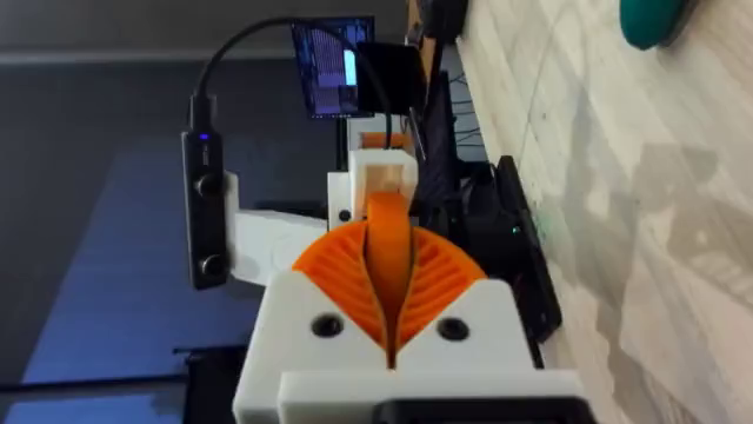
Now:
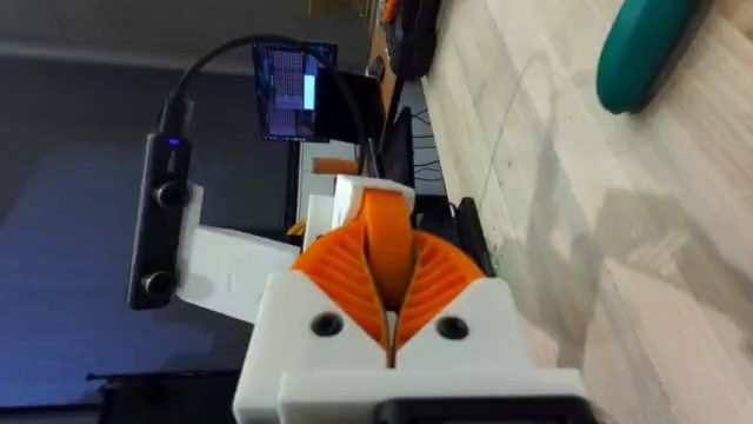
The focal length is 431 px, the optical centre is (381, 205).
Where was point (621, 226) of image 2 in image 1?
[656, 168]
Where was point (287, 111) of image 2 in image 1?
[331, 89]
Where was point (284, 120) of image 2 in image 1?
[328, 98]
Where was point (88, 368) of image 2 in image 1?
[172, 342]
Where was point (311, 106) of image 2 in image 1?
[353, 82]
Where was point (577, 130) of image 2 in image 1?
[608, 72]
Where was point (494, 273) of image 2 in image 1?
[535, 231]
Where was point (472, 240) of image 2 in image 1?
[512, 198]
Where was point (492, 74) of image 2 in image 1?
[523, 25]
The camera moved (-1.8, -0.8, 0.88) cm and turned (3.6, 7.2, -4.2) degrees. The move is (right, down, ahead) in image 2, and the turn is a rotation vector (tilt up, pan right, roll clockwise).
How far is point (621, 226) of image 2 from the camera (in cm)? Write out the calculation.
Same point in image 1: (656, 168)
Lens distortion: small
Corrected for the turn = (656, 168) rotated by (-3.6, -7.2, 4.2) degrees = (586, 214)
Disparity in x = 586 - 621 = -35 px
Pixels from centre = 586 - 381 = 205 px
Depth = (focal length × move right - pixels from centre × move ahead) / disparity = (431 × (-1.8) - 205 × 0.88) / (-35) = (-775.8 - 180.4) / (-35) = -956.2 / (-35) = 27.3 cm
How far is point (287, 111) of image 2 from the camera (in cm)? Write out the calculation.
Same point in image 1: (331, 89)
Lens distortion: small
Corrected for the turn = (331, 89) rotated by (-3.6, -7.2, 4.2) degrees = (284, 110)
Disparity in x = 284 - 287 = -3 px, too small to triangulate
Depth by eye ≈ 183.4 cm
